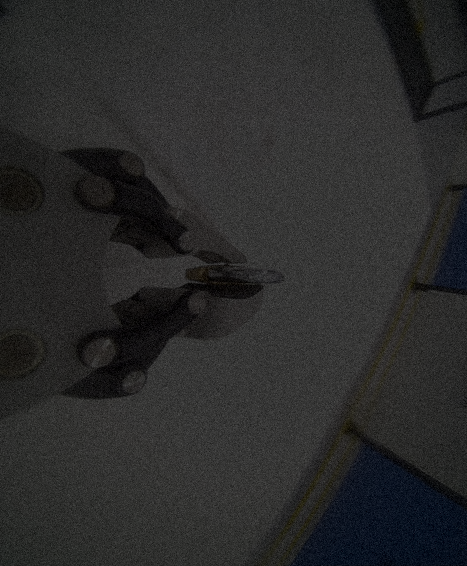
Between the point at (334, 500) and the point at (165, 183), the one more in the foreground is the point at (165, 183).
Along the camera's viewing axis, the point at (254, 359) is 26.5cm out.
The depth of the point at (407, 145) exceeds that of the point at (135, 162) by 33.6cm.
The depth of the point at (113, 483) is 19.1cm.
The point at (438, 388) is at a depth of 149.5cm.
